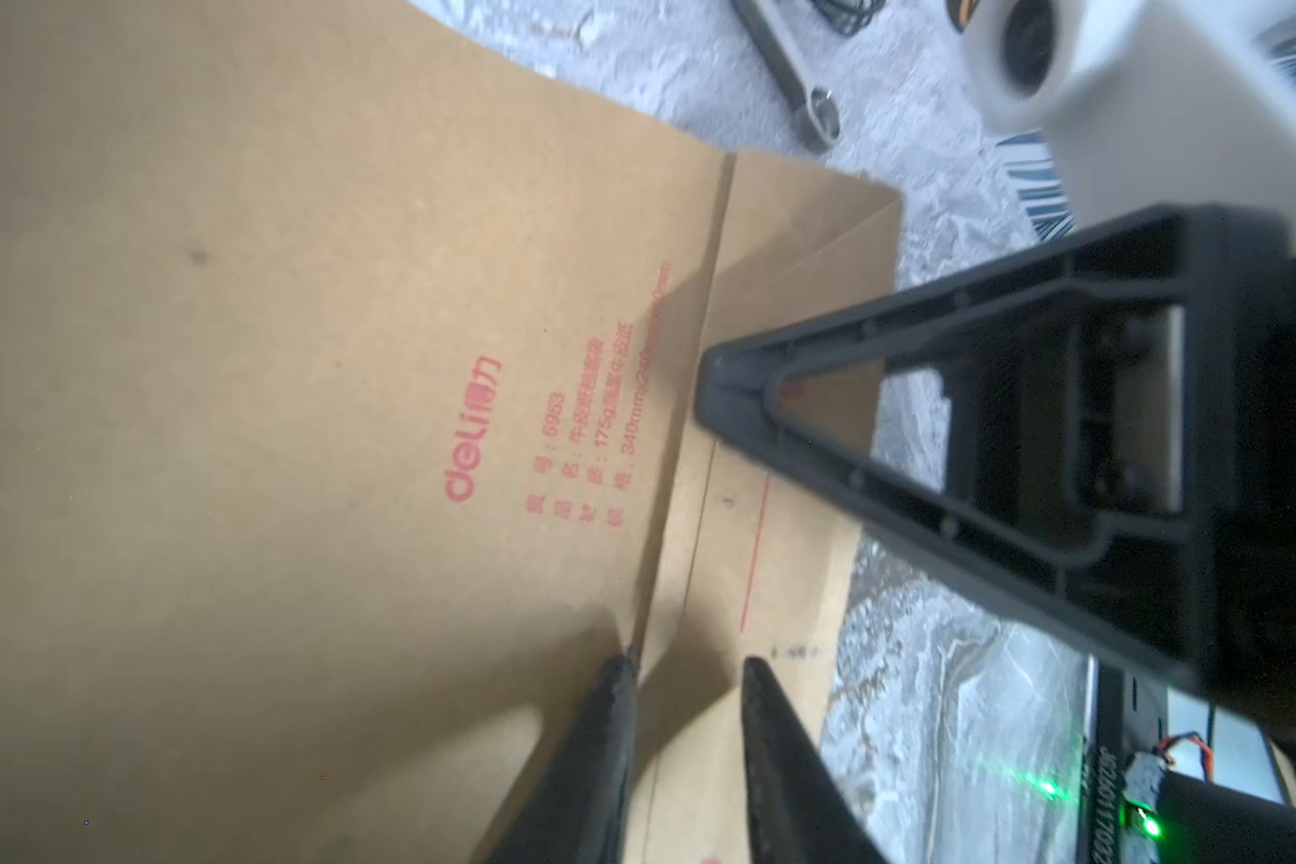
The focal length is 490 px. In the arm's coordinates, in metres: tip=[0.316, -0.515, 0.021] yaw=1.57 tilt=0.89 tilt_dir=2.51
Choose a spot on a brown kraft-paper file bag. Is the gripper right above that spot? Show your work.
Brown kraft-paper file bag: at (377, 377)
Going straight down, the gripper lands at: (672, 681)
Gap right in the image ≈ -0.057 m
Gap up in the image ≈ 0.051 m
Image right, in the arm's axes = (cos(yaw), sin(yaw)) = (cos(1.57), sin(1.57)) = (0.001, 1.000)
Image up, in the arm's axes = (-sin(yaw), cos(yaw)) = (-1.000, 0.001)
Move = gap right × image right + gap up × image up = -0.057 × (0.001, 1.000) + 0.051 × (-1.000, 0.001) = (-0.051, -0.057) m
New position = tip + move = (0.316, -0.515) + (-0.051, -0.057) = (0.265, -0.572) m
Distance to move = √((-0.051)² + (-0.057)²) = 0.076 m
Lined up (within 0.02 m)? 0.076 ≥ 0.02, so no
